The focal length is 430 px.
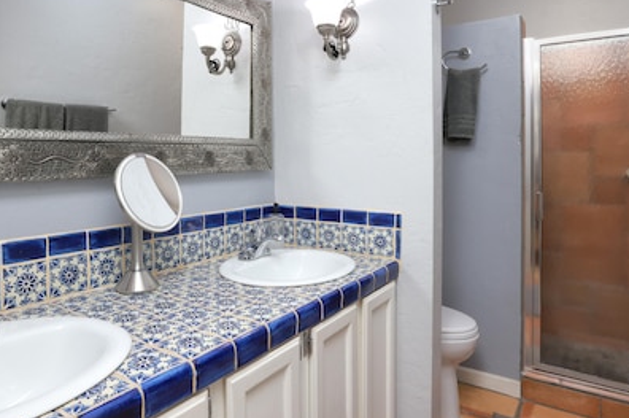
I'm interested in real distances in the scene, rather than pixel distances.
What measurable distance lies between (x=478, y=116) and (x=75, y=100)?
1.99 meters

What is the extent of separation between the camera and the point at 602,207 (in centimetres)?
243

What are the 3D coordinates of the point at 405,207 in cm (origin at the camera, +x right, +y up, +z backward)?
(34, 1, -171)

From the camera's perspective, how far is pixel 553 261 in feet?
8.38

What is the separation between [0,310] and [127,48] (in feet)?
2.68

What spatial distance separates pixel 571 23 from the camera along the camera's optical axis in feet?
9.38

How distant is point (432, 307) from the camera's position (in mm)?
1718

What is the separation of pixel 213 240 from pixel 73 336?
741 millimetres

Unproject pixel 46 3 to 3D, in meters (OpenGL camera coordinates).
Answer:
(-0.73, 0.56, -1.06)

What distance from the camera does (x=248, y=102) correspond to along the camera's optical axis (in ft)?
5.88

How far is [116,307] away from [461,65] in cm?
211

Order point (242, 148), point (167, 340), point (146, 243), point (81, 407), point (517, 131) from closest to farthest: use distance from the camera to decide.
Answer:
point (81, 407) < point (167, 340) < point (146, 243) < point (242, 148) < point (517, 131)

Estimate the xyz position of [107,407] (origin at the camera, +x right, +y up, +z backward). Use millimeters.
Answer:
(-324, -305, -674)

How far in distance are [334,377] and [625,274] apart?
187 cm

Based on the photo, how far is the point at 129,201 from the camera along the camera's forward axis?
1208 mm

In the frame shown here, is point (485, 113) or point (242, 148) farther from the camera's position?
point (485, 113)

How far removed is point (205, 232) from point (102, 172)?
1.60 ft

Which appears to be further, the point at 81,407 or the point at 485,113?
the point at 485,113

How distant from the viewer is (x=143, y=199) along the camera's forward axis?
4.14 ft

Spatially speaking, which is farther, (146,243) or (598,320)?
(598,320)

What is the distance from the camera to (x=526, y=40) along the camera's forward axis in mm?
2371

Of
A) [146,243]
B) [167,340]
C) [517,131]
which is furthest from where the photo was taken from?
[517,131]

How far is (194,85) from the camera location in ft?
5.02
